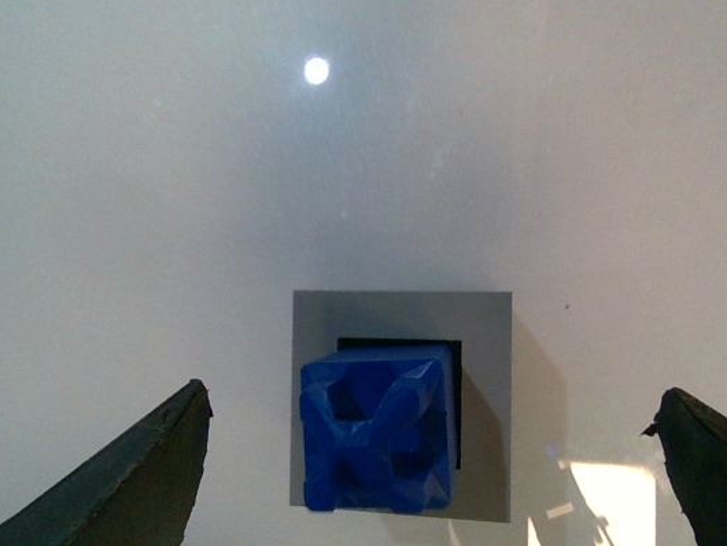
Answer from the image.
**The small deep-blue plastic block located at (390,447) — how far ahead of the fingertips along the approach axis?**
28 mm

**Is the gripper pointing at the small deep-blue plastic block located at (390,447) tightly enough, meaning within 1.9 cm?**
No

